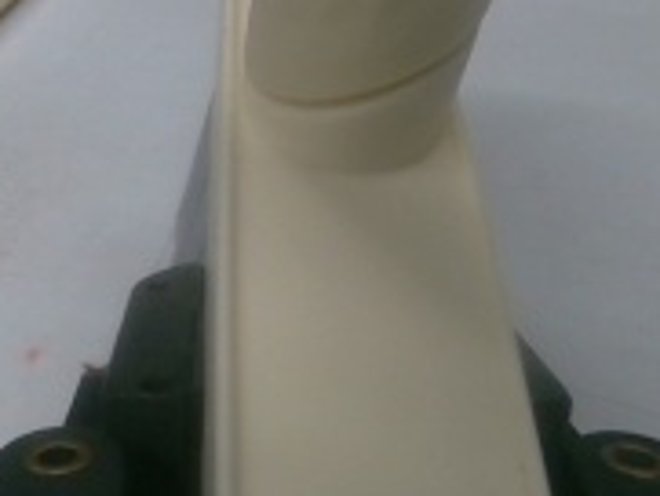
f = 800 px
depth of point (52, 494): 6.5cm
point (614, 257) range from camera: 16.2cm
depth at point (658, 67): 19.2cm
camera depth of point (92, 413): 8.0cm
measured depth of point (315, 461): 7.3cm
